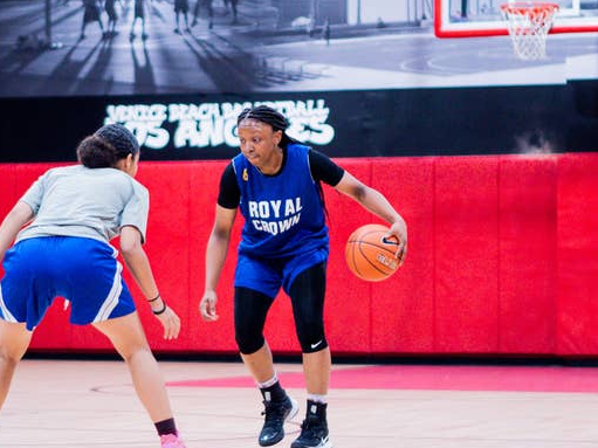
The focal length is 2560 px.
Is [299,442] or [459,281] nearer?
[299,442]

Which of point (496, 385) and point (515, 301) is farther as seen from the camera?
point (515, 301)

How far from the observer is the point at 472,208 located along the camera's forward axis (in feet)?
83.2

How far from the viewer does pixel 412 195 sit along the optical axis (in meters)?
25.6

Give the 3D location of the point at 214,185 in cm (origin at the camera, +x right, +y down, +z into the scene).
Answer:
(-87, -40, 2642)

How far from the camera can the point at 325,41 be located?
90.1ft

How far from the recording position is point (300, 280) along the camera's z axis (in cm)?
1228

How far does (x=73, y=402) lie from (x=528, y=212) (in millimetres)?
8387

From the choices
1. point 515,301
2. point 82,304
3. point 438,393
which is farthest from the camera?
point 515,301

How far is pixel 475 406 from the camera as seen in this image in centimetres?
1702

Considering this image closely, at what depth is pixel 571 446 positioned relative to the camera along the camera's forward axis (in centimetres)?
1257

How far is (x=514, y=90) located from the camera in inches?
1050

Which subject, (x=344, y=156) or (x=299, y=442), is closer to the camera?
(x=299, y=442)

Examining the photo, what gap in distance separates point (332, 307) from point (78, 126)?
14.8ft

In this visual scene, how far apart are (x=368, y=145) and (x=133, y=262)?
1725 centimetres

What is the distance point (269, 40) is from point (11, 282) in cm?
1763

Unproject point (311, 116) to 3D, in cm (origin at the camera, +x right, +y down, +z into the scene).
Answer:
(14, -117, 2781)

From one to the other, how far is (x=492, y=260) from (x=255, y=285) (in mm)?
13014

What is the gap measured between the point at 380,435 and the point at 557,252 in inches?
451

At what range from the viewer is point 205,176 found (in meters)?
26.4

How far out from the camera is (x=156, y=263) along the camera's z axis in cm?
2689

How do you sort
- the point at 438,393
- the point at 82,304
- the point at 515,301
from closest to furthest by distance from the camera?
the point at 82,304 < the point at 438,393 < the point at 515,301

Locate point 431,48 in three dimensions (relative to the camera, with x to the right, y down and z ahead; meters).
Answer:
(1.39, -1.85, 27.04)
